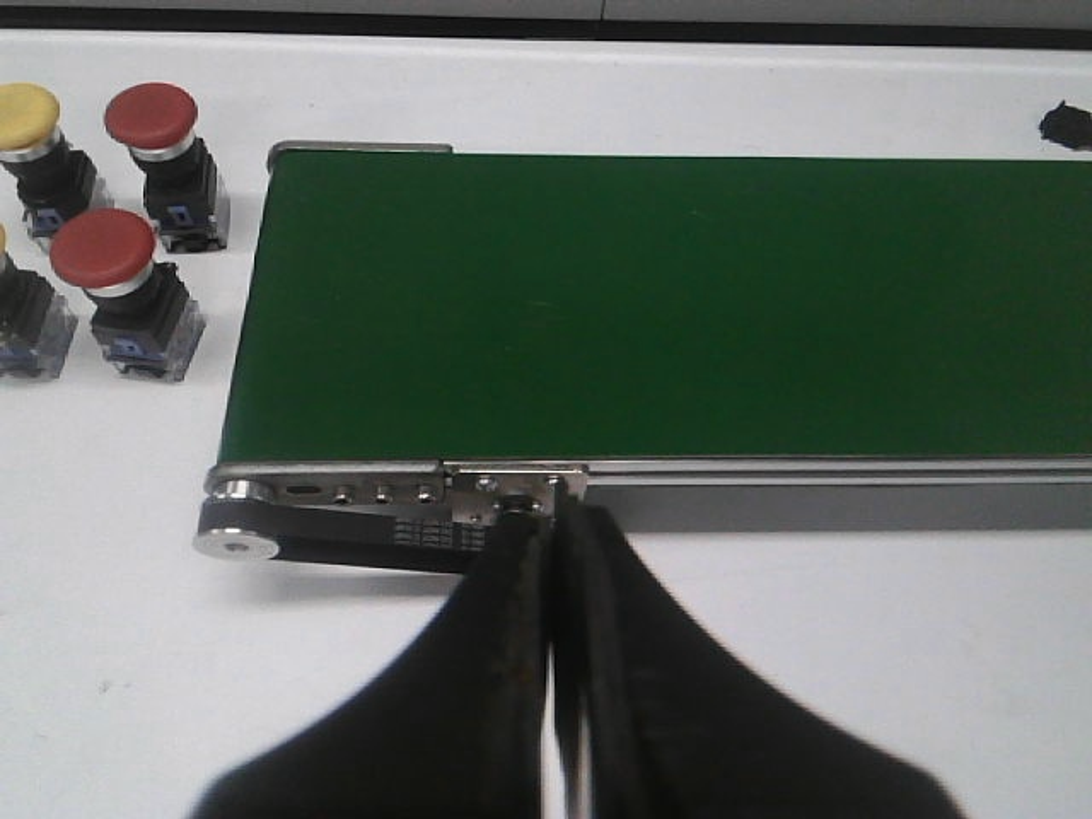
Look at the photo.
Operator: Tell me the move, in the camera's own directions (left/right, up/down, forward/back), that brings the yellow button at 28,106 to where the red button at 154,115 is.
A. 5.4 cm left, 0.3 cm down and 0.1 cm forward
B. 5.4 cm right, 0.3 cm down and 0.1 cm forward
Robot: B.
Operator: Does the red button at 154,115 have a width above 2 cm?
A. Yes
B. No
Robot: A.
